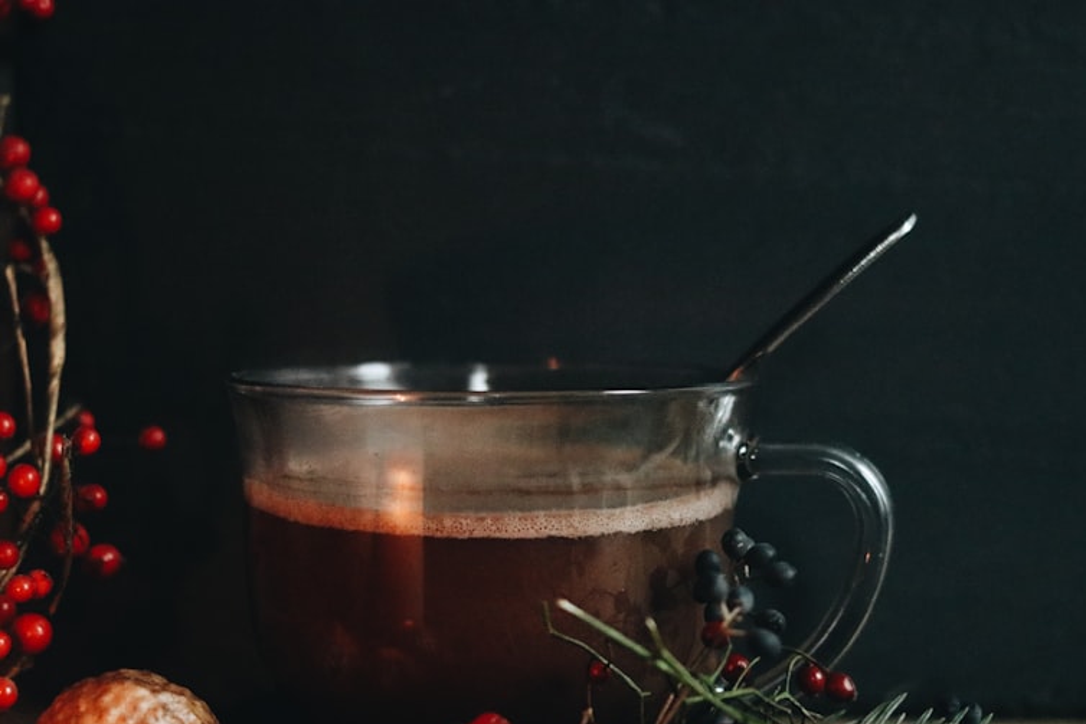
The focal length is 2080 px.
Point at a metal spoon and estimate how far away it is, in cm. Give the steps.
Pixel: (818, 298)
Endpoints: (726, 379), (913, 215)
Apparent span = sqrt((913 - 726)^2 + (379 - 215)^2) = 249 px
Physical span ≈ 4.8 cm
Depth = focal length * physical span / apparent span = 2080 * 4.8 / 249 = 40.1 cm
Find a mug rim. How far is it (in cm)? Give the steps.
Pixel: (478, 380)
Endpoints: (228, 380), (746, 380)
Apparent span = 746 - 228 = 518 px
Physical span ≈ 10.5 cm
Depth = focal length * physical span / apparent span = 2080 * 10.5 / 518 = 42.2 cm
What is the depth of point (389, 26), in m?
0.433
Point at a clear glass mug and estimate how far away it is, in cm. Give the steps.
Pixel: (500, 536)
Endpoints: (252, 553), (886, 507)
Apparent span = sqrt((886 - 252)^2 + (553 - 507)^2) = 636 px
Physical span ≈ 11.0 cm
Depth = focal length * physical span / apparent span = 2080 * 11.0 / 636 = 36.0 cm
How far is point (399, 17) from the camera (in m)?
0.433
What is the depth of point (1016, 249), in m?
0.447
